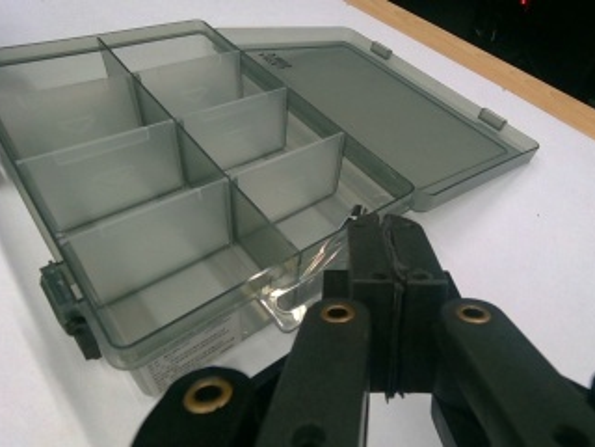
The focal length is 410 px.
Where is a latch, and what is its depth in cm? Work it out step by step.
Pixel: (56, 285)
Endpoints: (47, 264), (88, 357)
Apparent size = √((88 - 47)² + (357 - 264)²) = 102 px
Actual size ≈ 3.5 cm
Depth = focal length × actual size / apparent size = 410 × 3.5 / 102 = 14.1 cm
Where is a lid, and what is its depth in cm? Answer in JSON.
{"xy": [450, 144], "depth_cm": 27.6}
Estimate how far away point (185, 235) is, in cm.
16.9
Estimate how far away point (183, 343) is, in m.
0.127
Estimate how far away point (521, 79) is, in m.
0.412
